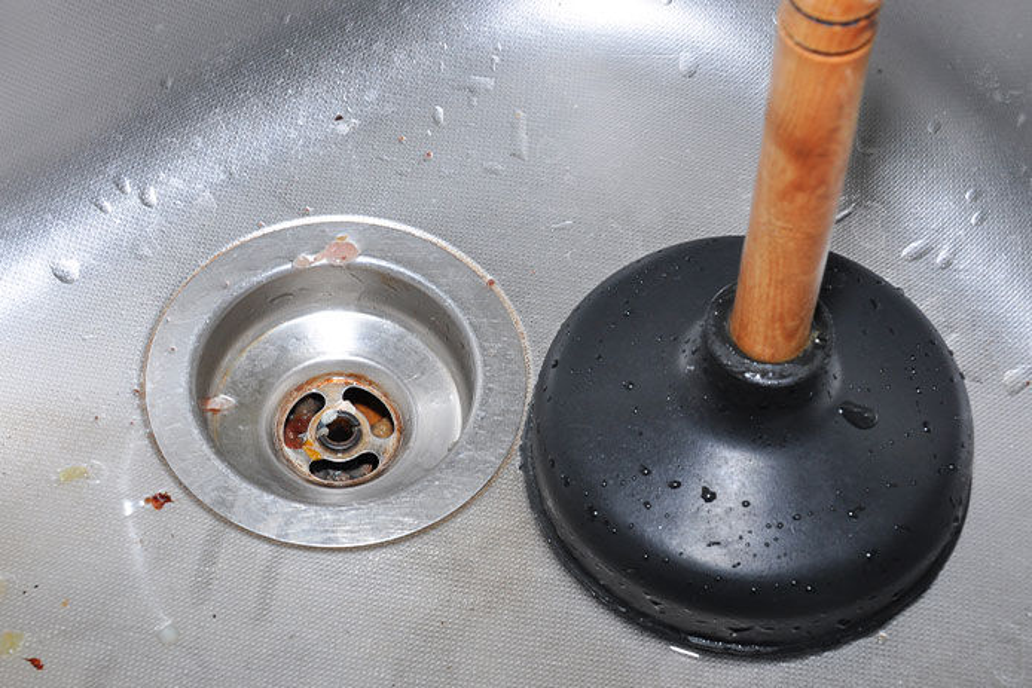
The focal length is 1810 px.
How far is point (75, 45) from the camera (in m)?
0.56
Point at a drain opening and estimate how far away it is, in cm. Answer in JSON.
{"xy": [338, 430], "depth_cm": 57.9}
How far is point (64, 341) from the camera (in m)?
0.56
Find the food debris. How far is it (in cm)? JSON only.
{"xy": [329, 254], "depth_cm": 57.0}
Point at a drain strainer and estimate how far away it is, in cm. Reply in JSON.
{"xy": [338, 382], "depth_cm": 58.2}
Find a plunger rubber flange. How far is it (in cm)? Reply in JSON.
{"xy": [747, 456], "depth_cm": 46.1}
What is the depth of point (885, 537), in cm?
46.1
